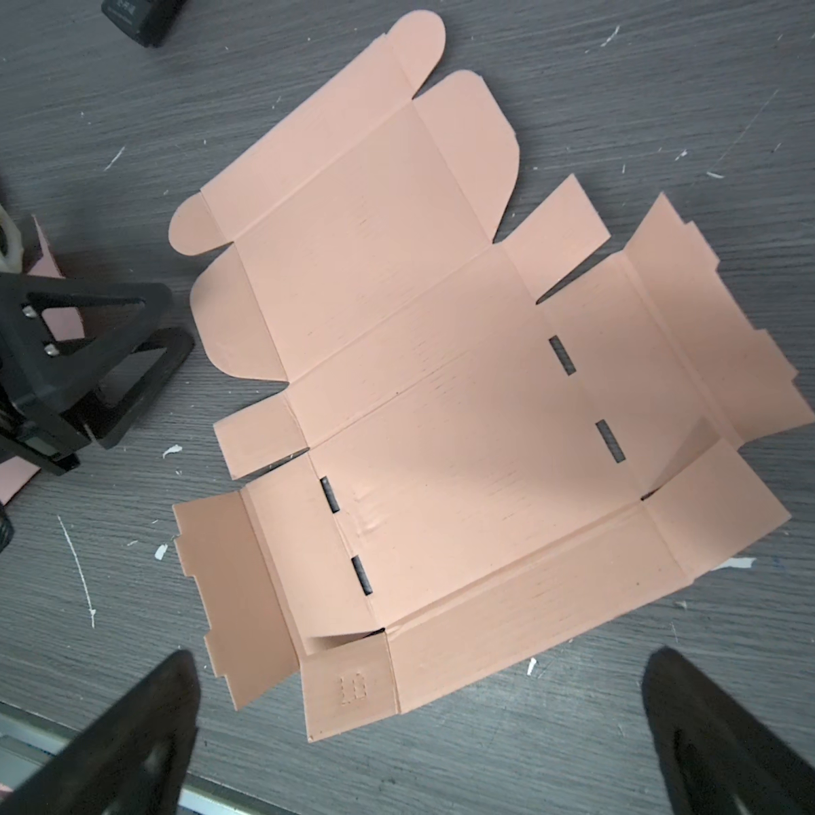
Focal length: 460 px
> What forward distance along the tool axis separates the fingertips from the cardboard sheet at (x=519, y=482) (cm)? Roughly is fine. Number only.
13
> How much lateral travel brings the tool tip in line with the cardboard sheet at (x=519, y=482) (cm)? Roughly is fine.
5 right
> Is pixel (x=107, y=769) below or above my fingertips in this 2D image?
below
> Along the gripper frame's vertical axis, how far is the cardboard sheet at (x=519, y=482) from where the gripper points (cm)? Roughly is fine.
4 down
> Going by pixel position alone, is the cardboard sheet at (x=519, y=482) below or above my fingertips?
above
